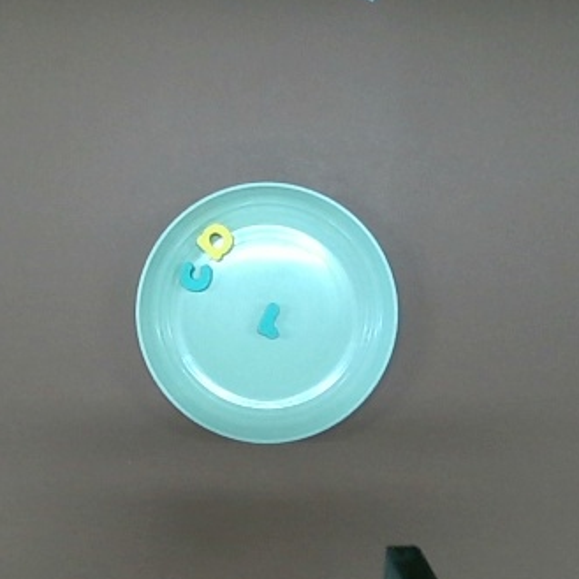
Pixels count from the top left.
[request] How far does the blue plate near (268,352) sit from the gripper fingertips?
[reply] Approximately 0.376 m.
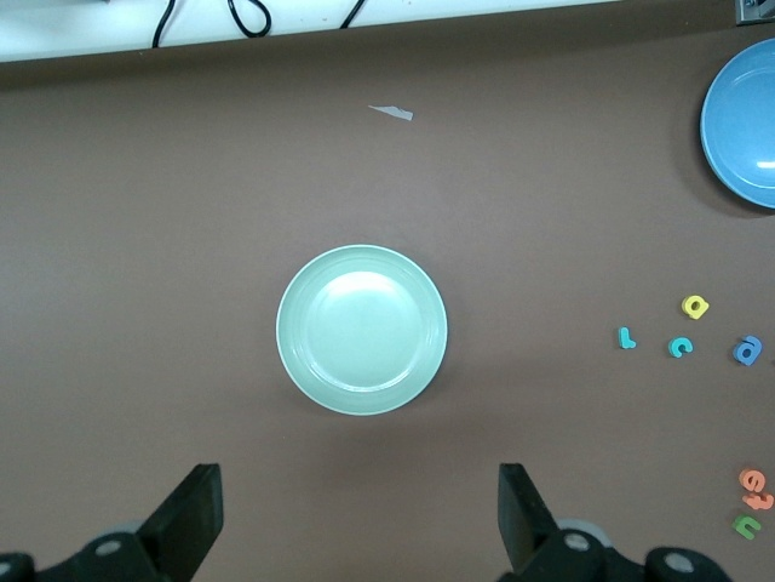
[request] How far does the green plate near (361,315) sit from the gripper fingertips?
[reply] Approximately 0.402 m.
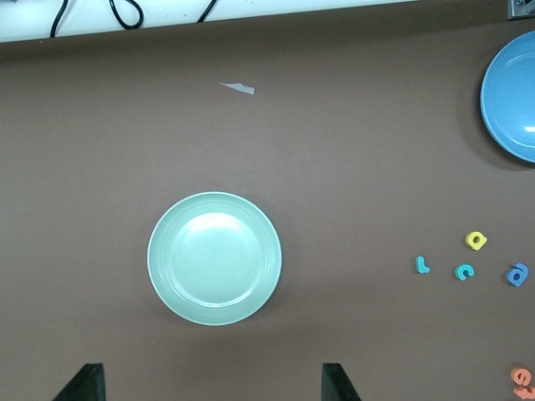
[request] How far does the green plate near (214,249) sit from the gripper fingertips?
[reply] Approximately 0.402 m.
